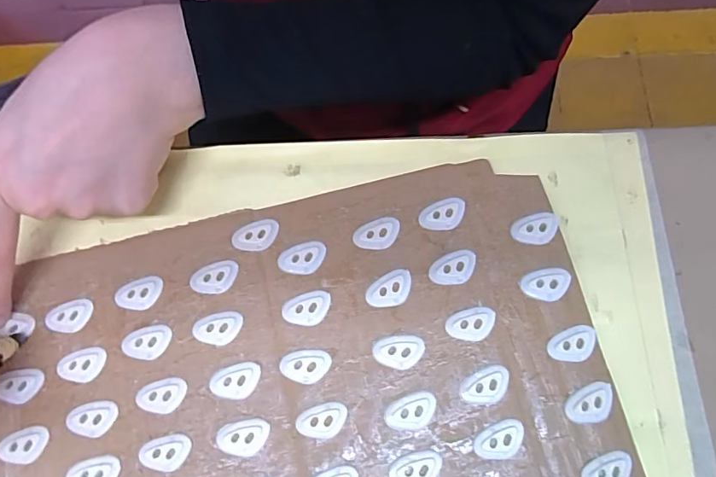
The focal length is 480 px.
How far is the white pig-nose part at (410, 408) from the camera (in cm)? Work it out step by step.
Endpoints: (385, 422), (436, 400)
True size ~ 2.8 cm
Size in the image = sqrt((436 - 385)**2 + (422 - 400)**2) = 56 px
Distance = focal length * true size / size in the image = 480 * 2.8 / 56 = 24.0 cm
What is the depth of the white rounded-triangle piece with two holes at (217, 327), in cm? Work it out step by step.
Endpoints: (192, 332), (242, 325)
True size ~ 2.7 cm
Size in the image = sqrt((242 - 192)**2 + (332 - 325)**2) = 50 px
Distance = focal length * true size / size in the image = 480 * 2.7 / 50 = 25.9 cm
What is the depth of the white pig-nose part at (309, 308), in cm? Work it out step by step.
Endpoints: (282, 308), (329, 308)
True size ~ 2.5 cm
Size in the image = 329 - 282 = 47 px
Distance = focal length * true size / size in the image = 480 * 2.5 / 47 = 25.5 cm
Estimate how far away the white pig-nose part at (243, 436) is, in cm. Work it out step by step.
Endpoints: (215, 438), (267, 438)
True size ~ 2.6 cm
Size in the image = 267 - 215 = 52 px
Distance = focal length * true size / size in the image = 480 * 2.6 / 52 = 24.0 cm
